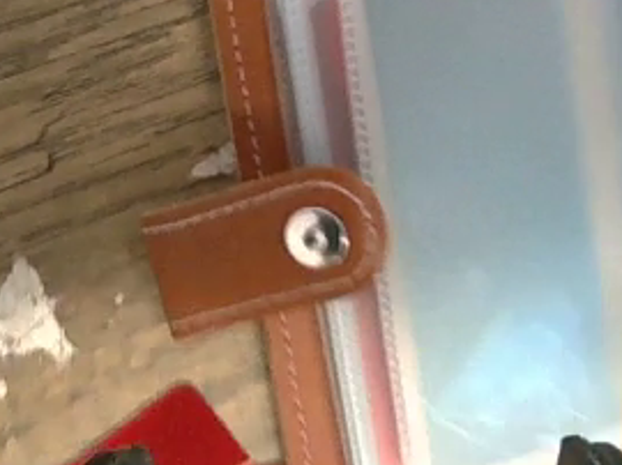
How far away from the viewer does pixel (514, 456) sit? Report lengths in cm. about 15.6 cm
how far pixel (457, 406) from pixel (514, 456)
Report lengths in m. about 0.014 m
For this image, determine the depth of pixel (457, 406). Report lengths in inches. about 6.0 in
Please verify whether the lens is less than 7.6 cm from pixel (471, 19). nope
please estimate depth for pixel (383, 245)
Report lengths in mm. about 140 mm
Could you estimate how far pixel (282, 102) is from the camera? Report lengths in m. about 0.151 m
